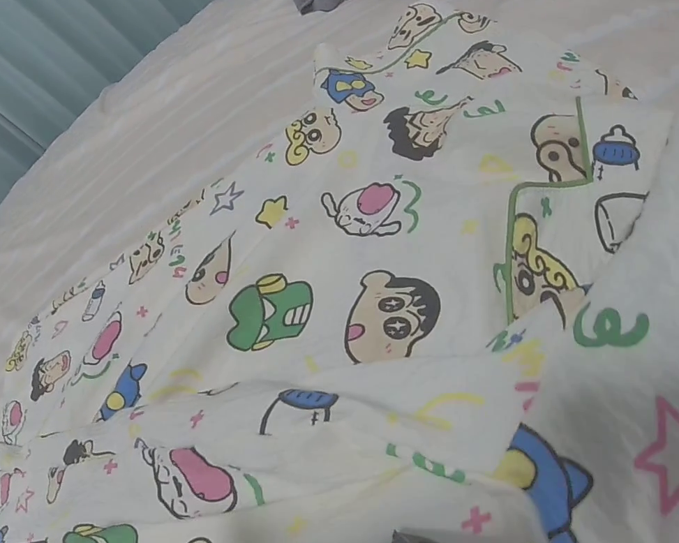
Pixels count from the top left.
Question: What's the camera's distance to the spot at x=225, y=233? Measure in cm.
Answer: around 24 cm

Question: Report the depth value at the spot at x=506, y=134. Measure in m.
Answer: around 0.19 m

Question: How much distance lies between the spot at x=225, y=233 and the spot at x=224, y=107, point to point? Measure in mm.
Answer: around 220 mm

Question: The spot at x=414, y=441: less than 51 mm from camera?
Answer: no

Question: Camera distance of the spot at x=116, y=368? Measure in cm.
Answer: around 20 cm

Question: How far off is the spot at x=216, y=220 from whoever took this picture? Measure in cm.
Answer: around 25 cm

